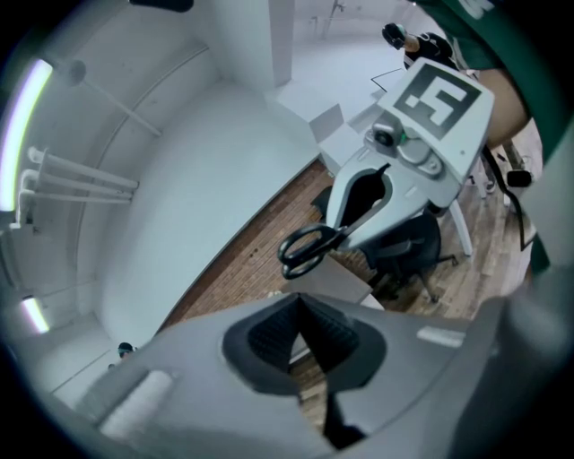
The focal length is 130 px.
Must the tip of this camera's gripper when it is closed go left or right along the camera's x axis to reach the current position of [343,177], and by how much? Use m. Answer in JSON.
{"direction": "right", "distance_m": 0.053}

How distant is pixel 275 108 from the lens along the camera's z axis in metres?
1.019

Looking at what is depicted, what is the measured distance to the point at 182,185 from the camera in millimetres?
1102

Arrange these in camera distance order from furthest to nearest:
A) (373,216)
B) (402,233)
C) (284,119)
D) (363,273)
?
(363,273) > (284,119) > (402,233) > (373,216)

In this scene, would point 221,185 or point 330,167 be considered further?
point 330,167

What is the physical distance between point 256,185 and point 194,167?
695 mm

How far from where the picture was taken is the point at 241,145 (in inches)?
44.18

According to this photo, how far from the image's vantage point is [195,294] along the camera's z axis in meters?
1.249

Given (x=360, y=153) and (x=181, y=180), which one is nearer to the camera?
(x=360, y=153)

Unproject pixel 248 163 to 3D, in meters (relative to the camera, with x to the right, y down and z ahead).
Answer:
(-0.381, -0.572, 1.126)

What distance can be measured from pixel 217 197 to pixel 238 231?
366 millimetres

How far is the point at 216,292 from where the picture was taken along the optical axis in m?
1.258

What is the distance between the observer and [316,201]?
108.5 centimetres

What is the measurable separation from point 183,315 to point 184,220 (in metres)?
1.215

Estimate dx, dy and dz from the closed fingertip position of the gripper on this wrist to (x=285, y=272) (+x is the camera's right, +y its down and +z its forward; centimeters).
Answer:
(-1.3, -0.8, 2.0)

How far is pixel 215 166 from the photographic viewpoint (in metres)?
1.114

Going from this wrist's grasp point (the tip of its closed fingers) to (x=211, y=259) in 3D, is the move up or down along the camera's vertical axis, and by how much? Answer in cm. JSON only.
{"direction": "down", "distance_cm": 24.6}

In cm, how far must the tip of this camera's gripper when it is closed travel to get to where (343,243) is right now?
6.5

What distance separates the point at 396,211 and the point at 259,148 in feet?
4.283

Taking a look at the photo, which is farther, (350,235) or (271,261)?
(271,261)

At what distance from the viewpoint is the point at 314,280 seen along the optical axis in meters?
0.906

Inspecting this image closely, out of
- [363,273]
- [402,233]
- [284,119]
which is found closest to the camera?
[402,233]

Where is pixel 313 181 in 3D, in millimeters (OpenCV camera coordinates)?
(218, -447, 1282)

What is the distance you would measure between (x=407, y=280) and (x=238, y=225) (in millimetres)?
1643

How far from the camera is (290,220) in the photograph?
4.193ft

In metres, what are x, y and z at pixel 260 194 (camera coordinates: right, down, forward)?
(-0.264, -0.285, 1.134)

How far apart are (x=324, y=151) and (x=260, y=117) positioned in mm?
735
